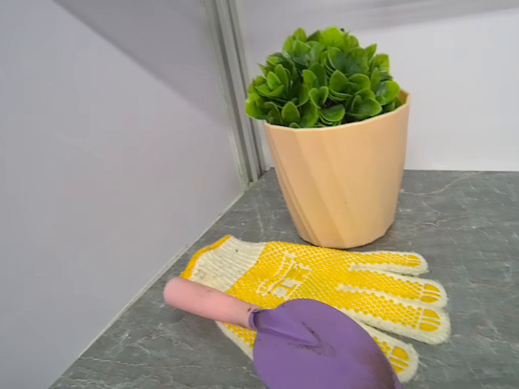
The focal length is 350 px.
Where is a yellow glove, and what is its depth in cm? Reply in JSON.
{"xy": [366, 284], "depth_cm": 29.1}
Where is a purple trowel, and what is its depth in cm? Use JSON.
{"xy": [322, 363], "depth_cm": 21.9}
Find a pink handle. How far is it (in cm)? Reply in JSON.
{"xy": [189, 297], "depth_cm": 29.1}
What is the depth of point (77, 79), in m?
0.324
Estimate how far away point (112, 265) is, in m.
0.368
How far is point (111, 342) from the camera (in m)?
0.292
